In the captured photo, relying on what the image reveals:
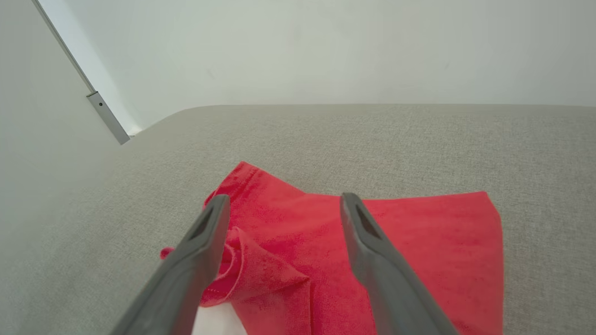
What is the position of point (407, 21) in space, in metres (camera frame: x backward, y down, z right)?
(-0.500, -0.251, 0.189)

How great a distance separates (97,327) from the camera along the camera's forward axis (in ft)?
0.703

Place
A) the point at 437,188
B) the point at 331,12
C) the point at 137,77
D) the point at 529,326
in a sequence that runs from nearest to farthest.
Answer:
the point at 529,326 → the point at 437,188 → the point at 331,12 → the point at 137,77

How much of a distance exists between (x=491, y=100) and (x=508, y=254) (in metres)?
0.413

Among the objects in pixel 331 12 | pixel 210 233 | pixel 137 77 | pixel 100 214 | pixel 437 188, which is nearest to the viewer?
pixel 210 233

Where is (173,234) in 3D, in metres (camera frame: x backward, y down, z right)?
(-0.280, 0.070, -0.129)

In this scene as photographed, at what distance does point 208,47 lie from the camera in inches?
28.90

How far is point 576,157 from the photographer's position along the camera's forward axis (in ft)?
0.780

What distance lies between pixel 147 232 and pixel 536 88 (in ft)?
1.996

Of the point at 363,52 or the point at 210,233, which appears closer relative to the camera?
the point at 210,233

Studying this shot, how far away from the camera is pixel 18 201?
0.782 m

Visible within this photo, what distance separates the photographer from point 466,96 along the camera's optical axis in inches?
20.16

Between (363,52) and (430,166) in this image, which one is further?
(363,52)

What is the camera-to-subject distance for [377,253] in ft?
0.258

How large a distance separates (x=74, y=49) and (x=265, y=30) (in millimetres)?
804

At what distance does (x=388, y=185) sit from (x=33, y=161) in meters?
1.108

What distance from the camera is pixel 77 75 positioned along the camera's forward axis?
95.2 centimetres

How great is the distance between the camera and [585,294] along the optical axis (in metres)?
0.147

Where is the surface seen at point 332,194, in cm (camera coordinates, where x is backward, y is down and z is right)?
(-26.7, 2.7, 3.3)

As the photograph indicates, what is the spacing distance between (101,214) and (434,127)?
1.427 feet

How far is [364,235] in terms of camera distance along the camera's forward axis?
0.283 ft

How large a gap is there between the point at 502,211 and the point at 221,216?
0.697 ft

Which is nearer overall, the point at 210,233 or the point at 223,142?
the point at 210,233
